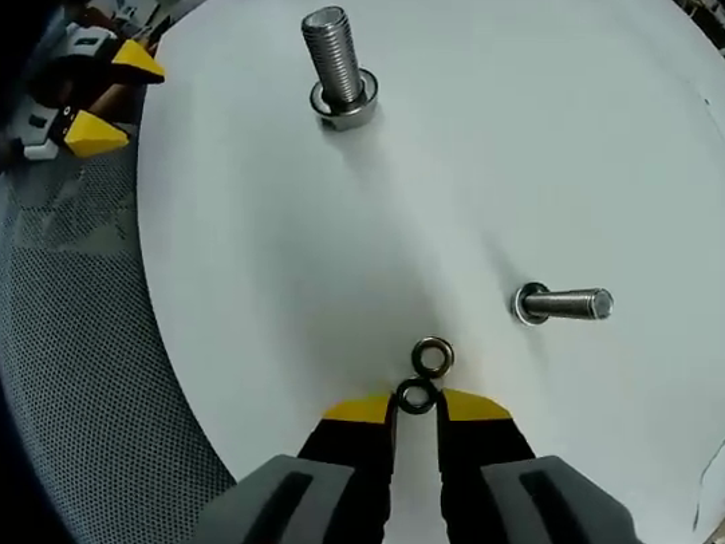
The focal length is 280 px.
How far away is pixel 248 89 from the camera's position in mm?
162

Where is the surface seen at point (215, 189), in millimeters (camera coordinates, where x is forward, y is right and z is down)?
(154, -94, -50)

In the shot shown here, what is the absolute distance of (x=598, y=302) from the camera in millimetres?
61

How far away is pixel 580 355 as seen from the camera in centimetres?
10.9

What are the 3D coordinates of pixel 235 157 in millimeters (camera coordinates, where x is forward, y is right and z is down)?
(155, -82, -70)

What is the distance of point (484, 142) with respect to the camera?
12.9cm

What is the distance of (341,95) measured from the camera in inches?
4.80

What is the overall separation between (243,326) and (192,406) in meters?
0.07

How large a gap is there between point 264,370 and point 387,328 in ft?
0.23

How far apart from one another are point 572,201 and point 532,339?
0.08m

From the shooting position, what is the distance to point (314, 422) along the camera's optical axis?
0.13 meters

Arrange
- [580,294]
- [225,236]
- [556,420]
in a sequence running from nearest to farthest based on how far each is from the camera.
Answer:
[580,294] < [556,420] < [225,236]

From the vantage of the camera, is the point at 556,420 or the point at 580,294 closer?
the point at 580,294

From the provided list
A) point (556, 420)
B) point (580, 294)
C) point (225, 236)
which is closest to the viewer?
point (580, 294)

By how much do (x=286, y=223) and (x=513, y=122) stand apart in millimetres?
138

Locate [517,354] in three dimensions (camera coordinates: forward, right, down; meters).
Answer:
(0.116, 0.073, 0.040)

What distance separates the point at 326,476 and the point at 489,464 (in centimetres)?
4.3

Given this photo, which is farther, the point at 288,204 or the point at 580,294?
the point at 288,204

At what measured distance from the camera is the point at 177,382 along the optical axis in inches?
5.82

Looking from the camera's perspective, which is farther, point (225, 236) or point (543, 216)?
point (225, 236)

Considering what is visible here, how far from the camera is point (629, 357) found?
10.1 cm

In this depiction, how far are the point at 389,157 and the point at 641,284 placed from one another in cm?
16.6

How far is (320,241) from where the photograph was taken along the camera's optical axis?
138 mm
